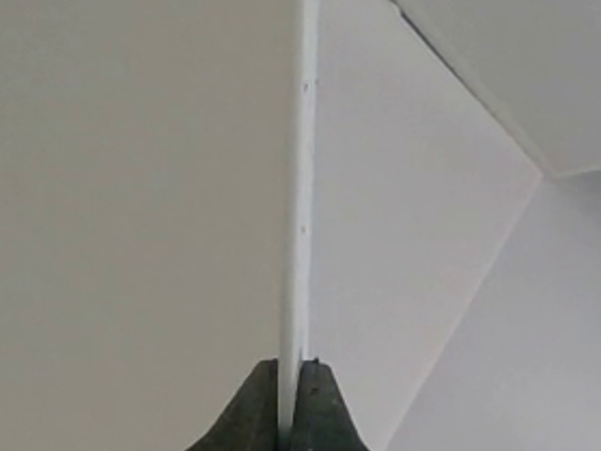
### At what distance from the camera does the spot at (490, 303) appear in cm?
Approx. 69.9 centimetres.

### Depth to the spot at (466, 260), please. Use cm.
Approx. 73.4 centimetres.

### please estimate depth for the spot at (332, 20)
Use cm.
Approx. 67.0 centimetres.

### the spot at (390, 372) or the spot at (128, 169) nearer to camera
The spot at (128, 169).

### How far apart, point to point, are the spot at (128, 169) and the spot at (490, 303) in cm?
Approx. 52.7 centimetres.

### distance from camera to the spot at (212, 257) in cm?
Approx. 21.8 centimetres.

